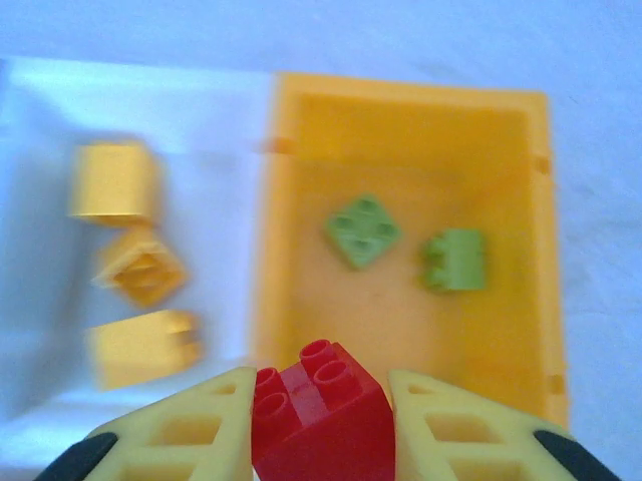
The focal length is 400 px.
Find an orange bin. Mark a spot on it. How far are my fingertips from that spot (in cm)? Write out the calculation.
Where the fingertips would meet: pixel (322, 390), depth ~ 9.3 cm
Orange bin: pixel (448, 157), depth ~ 21.0 cm
Ahead = object depth - fingertip depth = 21.0 - 9.3 = 11.7 cm
Right of the fingertips ~ 6.9 cm
Down from the fingertips ~ -8.0 cm
Distance = sqrt(ahead**2 + right**2 + down**2) = sqrt(11.7**2 + 6.9**2 + (-8.0)**2) = 15.8 cm
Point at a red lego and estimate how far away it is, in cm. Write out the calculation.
Location: (322, 416)
Opposite edges: (254, 410), (390, 410)
Apparent size = 390 - 254 = 136 px
Physical size ~ 2.5 cm
Distance from the camera = focal length * physical size / apparent size = 400 * 2.5 / 136 = 7.4 cm
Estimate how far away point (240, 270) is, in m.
0.23
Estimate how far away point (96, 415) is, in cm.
18.8
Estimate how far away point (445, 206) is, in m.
0.23
